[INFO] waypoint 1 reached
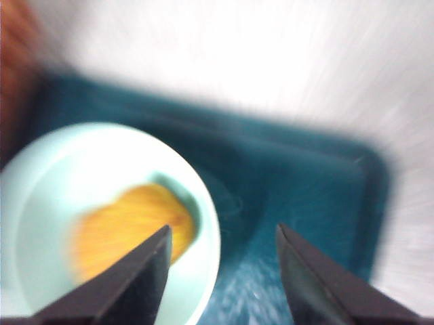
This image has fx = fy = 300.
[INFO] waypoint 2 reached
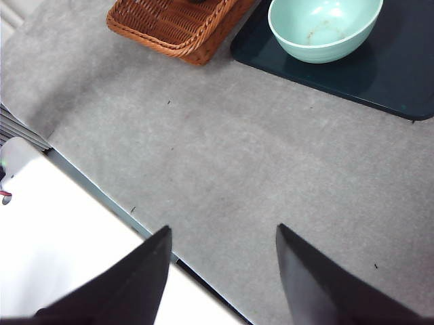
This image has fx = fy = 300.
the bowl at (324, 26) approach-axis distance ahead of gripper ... 32.2 cm
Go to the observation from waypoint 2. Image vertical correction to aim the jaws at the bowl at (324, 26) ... Up
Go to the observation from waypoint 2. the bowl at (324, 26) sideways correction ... 12.9 cm to the right
